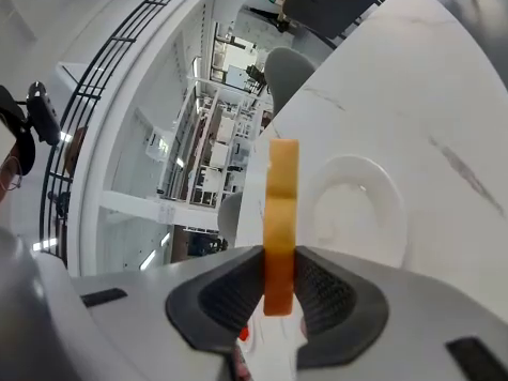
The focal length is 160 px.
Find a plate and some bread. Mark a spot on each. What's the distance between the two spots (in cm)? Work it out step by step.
Plate: pixel (365, 211), depth: about 13.1 cm
Bread: pixel (281, 200), depth: about 10.4 cm
Difference across the image: about 7.8 cm
Depth difference = 13.1 - 10.4 = 2.7 cm
Distance = sqrt(difference across the image^2 + depth difference^2) = sqrt(7.8^2 + 2.7^2) = 8.3 cm
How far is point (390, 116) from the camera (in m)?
0.126
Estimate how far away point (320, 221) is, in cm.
18.4
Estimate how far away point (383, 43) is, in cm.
13.9
